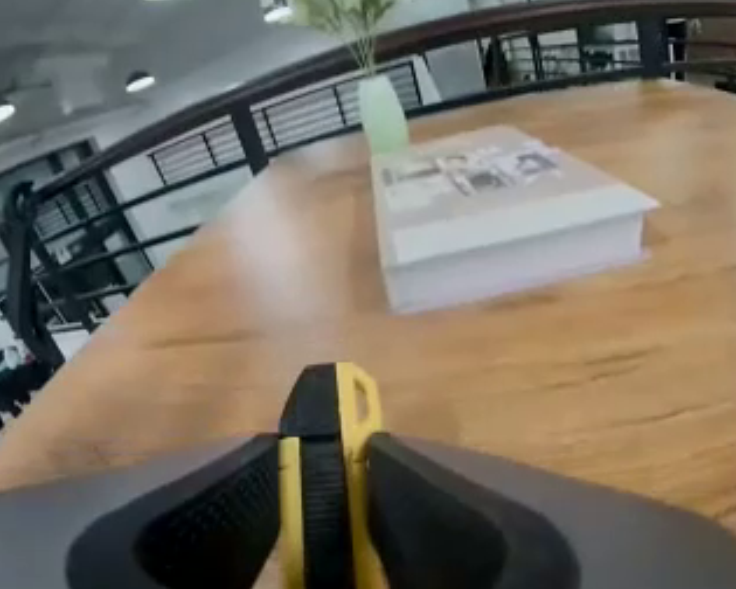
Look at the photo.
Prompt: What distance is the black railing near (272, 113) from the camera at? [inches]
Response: Roughly 248.9 in.

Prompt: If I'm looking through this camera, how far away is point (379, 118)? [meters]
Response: I'd estimate 0.428 m.

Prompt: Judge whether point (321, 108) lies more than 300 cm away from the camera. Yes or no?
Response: Yes

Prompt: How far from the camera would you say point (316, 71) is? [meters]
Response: Looks like 0.878 m.

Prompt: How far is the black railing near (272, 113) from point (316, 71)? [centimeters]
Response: It's about 644.2 cm.

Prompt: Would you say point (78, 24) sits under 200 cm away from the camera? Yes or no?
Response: No

